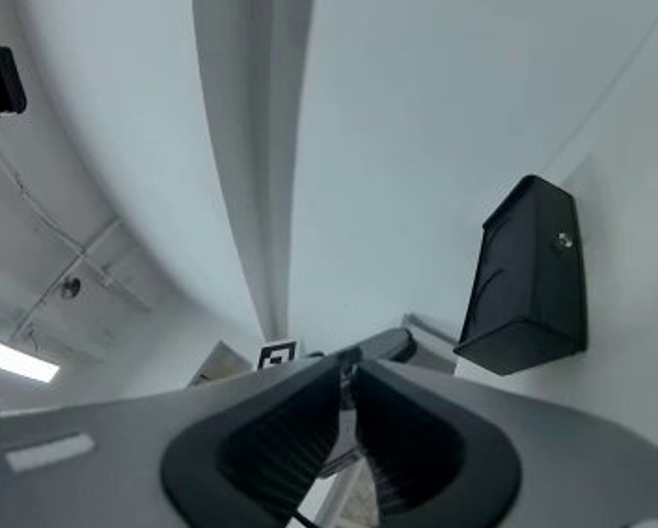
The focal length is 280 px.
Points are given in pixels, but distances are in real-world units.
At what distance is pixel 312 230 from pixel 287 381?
0.903m

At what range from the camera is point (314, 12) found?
15.59 inches

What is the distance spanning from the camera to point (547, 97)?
328mm

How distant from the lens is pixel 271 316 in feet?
7.030

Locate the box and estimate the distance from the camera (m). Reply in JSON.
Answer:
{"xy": [528, 275], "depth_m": 0.252}

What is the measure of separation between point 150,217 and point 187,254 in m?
0.308

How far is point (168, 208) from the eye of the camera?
3.814 feet

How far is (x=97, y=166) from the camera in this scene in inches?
56.73

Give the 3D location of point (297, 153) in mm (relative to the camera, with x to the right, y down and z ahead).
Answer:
(-89, -296, 720)

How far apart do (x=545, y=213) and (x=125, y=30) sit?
907 millimetres

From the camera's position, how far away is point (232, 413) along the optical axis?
7.1 cm

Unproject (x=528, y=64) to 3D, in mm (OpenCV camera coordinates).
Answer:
(307, -300, 304)

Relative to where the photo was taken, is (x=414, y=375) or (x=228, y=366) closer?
(x=414, y=375)

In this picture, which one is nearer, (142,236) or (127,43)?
(127,43)

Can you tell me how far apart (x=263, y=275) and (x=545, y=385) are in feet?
4.498

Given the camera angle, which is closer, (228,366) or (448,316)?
(448,316)

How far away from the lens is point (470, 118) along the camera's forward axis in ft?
1.407

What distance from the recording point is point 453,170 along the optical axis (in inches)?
21.05
